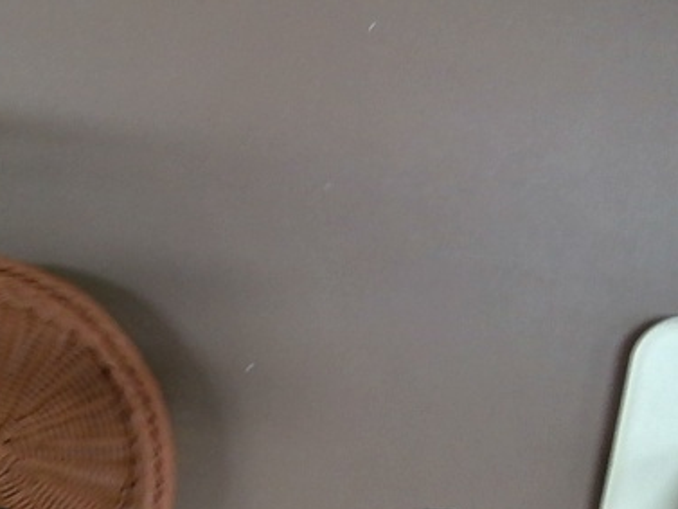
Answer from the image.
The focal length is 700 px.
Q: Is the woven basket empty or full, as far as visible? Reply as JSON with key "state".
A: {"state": "empty"}
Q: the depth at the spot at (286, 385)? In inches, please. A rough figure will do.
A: 20 inches.
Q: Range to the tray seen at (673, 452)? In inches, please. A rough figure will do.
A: 20 inches.
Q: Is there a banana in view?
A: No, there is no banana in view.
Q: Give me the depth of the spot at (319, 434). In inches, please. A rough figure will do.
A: 20 inches.
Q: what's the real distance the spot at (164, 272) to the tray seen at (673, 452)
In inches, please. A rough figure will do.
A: 15 inches.
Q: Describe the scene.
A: A plain grey-brown surface fills most of the view, with a few small pale marks on it. Part of a round, reddish-brown woven basket shows at the lower left. A pale object with a rounded corner is partly visible at the lower right.
